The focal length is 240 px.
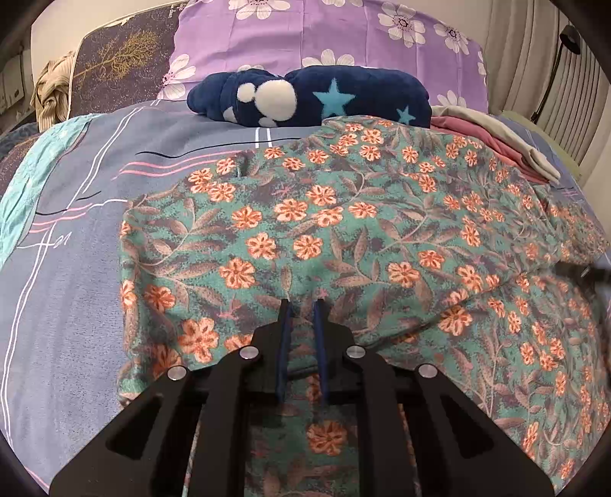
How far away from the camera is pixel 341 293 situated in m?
0.12

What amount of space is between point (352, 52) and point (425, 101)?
2.211 ft

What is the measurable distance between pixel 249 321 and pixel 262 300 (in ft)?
0.04

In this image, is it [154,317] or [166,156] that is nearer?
[154,317]

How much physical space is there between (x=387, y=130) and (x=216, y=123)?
9.28 inches

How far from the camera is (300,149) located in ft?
0.65

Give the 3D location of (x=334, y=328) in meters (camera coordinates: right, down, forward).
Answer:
(0.013, 0.034, 0.094)

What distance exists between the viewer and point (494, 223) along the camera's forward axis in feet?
0.55

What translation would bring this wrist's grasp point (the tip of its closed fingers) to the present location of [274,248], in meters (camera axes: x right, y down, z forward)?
(-0.016, -0.035, 0.002)

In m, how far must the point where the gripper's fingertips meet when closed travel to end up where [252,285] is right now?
0.03

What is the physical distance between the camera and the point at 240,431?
0.154 feet

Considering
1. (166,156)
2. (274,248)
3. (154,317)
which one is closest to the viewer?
(154,317)

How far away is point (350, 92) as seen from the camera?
24.1cm

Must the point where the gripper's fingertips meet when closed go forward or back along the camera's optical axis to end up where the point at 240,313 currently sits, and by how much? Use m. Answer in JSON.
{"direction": "back", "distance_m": 0.026}

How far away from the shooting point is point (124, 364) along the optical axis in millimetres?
78

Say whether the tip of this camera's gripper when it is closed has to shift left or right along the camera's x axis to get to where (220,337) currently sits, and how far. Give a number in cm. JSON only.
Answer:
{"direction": "left", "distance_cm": 3.6}

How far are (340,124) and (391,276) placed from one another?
182 mm

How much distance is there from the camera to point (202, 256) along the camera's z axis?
122 millimetres

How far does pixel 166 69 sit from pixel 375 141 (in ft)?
2.71

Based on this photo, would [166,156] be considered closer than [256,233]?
No

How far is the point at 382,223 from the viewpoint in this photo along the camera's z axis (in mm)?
148

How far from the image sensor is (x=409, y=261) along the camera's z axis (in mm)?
129

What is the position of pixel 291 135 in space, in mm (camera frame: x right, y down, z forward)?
(-13, -126, 241)

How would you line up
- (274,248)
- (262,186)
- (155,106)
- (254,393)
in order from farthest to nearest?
1. (155,106)
2. (262,186)
3. (274,248)
4. (254,393)

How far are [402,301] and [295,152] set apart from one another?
5.92 inches

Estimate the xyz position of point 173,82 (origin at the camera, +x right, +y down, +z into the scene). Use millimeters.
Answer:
(-430, -552, 546)

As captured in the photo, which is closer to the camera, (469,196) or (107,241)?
(107,241)
